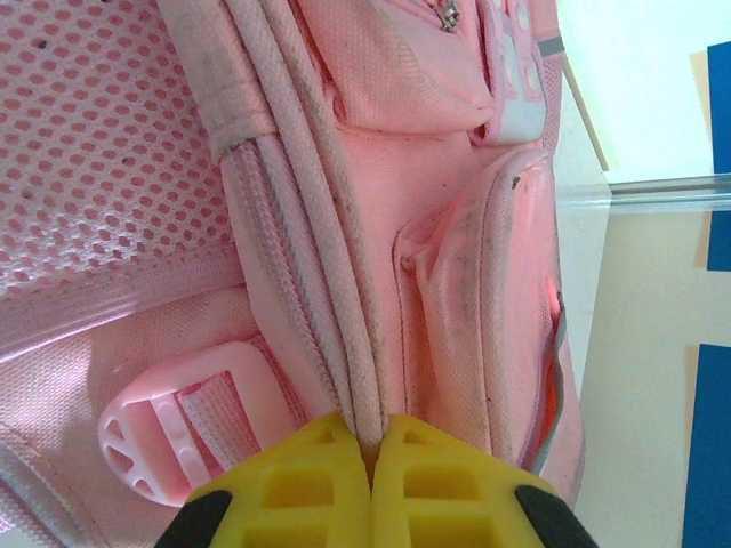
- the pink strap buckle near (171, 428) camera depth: 9.6 centimetres
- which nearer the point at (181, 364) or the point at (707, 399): the point at (181, 364)
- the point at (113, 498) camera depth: 10.4 centimetres
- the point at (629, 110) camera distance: 58.3 centimetres
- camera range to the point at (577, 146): 56.2 centimetres
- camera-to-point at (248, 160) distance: 8.1 centimetres
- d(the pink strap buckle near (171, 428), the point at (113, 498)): 2.7 centimetres
